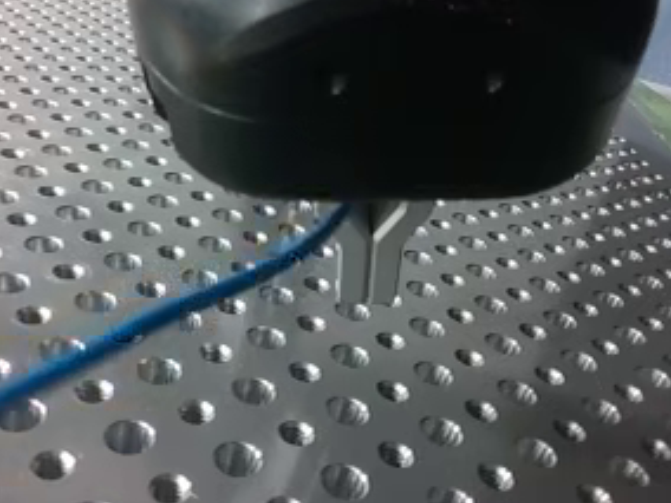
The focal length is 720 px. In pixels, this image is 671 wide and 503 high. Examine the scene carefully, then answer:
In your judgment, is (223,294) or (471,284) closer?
(223,294)

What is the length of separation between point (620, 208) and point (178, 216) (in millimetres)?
191

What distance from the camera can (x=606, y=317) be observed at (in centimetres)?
21.4

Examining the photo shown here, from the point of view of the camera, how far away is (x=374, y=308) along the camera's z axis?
0.19 meters

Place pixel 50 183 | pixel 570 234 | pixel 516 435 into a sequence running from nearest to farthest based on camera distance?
1. pixel 516 435
2. pixel 50 183
3. pixel 570 234

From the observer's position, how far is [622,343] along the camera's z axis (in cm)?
20.1

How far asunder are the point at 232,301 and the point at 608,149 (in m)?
0.28

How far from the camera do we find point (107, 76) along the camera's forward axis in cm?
31.4

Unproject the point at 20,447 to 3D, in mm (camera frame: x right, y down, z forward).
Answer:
(-54, 33, 120)

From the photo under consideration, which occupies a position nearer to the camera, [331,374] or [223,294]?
[331,374]

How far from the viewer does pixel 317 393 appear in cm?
15.2

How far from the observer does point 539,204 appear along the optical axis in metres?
0.29

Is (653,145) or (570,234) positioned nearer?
(570,234)

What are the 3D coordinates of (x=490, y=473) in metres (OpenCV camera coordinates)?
(0.031, 0.044, 0.144)

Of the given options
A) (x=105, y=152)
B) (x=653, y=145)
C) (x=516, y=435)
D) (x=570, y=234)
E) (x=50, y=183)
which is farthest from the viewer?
(x=653, y=145)

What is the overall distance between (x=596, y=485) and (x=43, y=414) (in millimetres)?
108

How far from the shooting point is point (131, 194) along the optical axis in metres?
0.21

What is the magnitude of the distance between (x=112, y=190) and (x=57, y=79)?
0.350 feet

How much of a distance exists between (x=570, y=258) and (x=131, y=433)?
0.17 meters

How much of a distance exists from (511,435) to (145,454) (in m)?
0.08

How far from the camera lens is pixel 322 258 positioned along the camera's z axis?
0.678ft

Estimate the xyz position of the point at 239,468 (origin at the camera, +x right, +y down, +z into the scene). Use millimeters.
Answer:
(-17, 39, 129)

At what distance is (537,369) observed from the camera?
181 mm
